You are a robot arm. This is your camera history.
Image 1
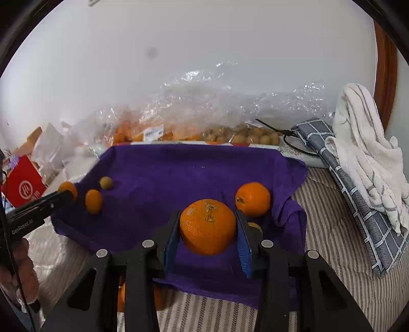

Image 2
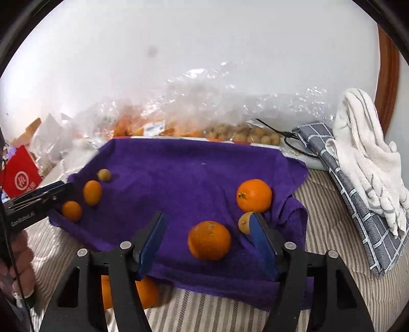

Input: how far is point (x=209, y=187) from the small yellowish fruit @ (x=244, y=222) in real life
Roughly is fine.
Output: 3 inches
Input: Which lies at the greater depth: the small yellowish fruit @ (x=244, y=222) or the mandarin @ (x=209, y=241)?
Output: The small yellowish fruit
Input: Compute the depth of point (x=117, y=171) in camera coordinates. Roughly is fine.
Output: 10 inches
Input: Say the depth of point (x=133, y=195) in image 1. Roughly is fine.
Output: 9 inches
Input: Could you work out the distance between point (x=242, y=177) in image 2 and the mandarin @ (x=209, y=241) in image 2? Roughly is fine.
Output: 5 inches
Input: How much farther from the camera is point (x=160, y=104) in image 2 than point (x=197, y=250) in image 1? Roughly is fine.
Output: 10 inches
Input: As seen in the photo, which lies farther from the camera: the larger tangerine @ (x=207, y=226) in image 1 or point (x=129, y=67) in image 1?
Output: Point (x=129, y=67) in image 1
